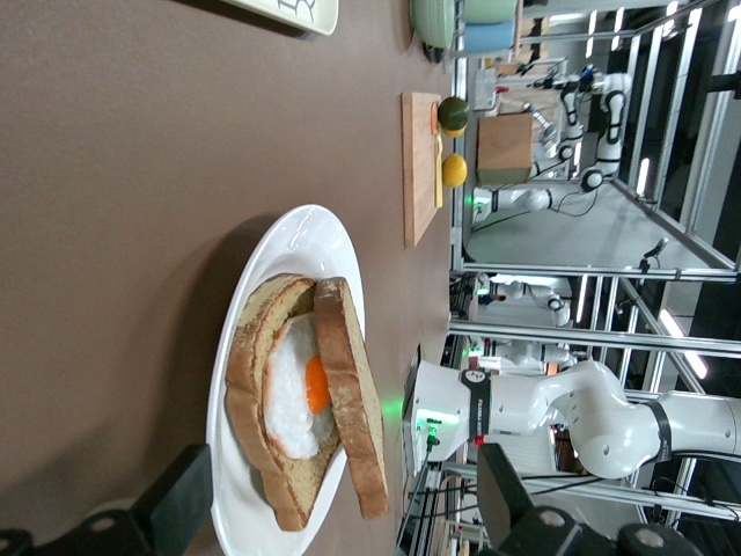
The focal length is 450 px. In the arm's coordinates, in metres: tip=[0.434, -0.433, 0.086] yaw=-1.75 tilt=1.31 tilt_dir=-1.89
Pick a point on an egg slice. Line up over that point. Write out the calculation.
Egg slice: at (296, 408)
Where the gripper would land: (135, 421)
Gap right in the picture ≈ 0.082 m
Gap up in the picture ≈ -0.033 m, after correcting for the viewing angle (in raw pixels, the point is above the landing spot)
Picture right, in the arm's axes = (cos(yaw), sin(yaw)) = (cos(-1.75), sin(-1.75)) = (-0.178, -0.984)
Picture up, in the arm's axes = (-sin(yaw), cos(yaw)) = (0.984, -0.178)
Move = gap right × picture right + gap up × picture up = 0.082 × (-0.178, -0.984) + (-0.033) × (0.984, -0.178) = (-0.047, -0.075) m
Target = tip + move = (0.434, -0.433) + (-0.047, -0.075) = (0.387, -0.508) m
Distance to move = √((-0.047)² + (-0.075)²) = 0.089 m
Lined up before moving (within 0.02 m)? 0.089 ≥ 0.02, so no
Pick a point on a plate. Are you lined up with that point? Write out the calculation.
Plate: at (309, 243)
Where the gripper would land: (135, 421)
Gap right in the picture ≈ 0.139 m
Gap up in the picture ≈ 0.057 m
Picture right, in the arm's axes = (cos(yaw), sin(yaw)) = (cos(-1.75), sin(-1.75)) = (-0.178, -0.984)
Picture up, in the arm's axes = (-sin(yaw), cos(yaw)) = (0.984, -0.178)
Move = gap right × picture right + gap up × picture up = 0.139 × (-0.178, -0.984) + 0.057 × (0.984, -0.178) = (0.031, -0.147) m
Target = tip + move = (0.434, -0.433) + (0.031, -0.147) = (0.465, -0.580) m
Distance to move = √(0.031² + (-0.147)²) = 0.150 m
Lined up (within 0.02 m)? 0.150 ≥ 0.02, so no
